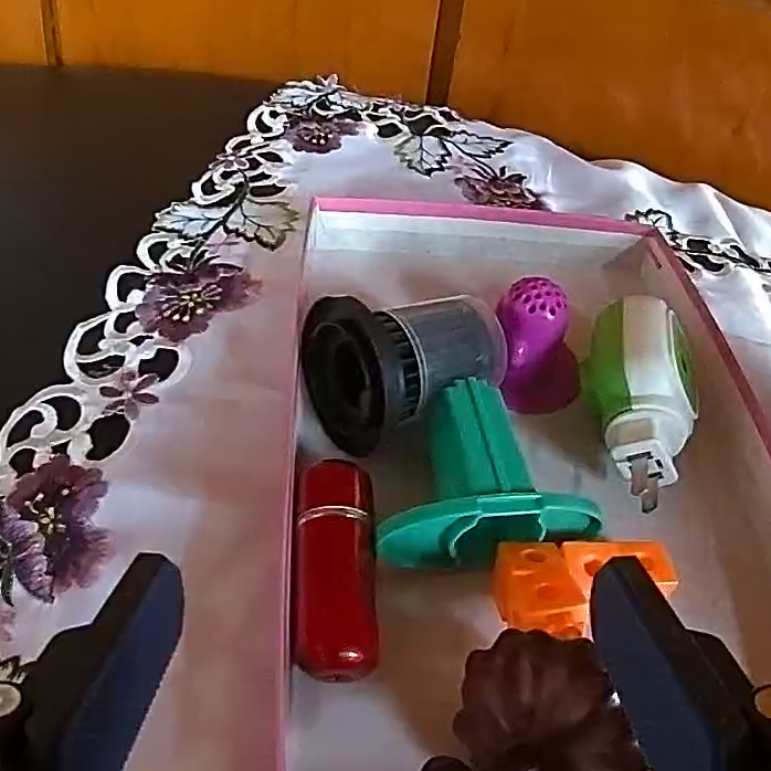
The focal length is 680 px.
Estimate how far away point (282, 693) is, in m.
0.164
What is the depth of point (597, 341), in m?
0.264
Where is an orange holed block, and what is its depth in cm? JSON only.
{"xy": [540, 578], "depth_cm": 19.7}
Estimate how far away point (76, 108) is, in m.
0.474
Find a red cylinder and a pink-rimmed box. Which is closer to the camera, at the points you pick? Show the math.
Red cylinder: at (331, 534), depth ~ 20.7 cm
Pink-rimmed box: at (736, 528), depth ~ 24.8 cm
Compare the depths: 20.7 < 24.8
Closer: red cylinder
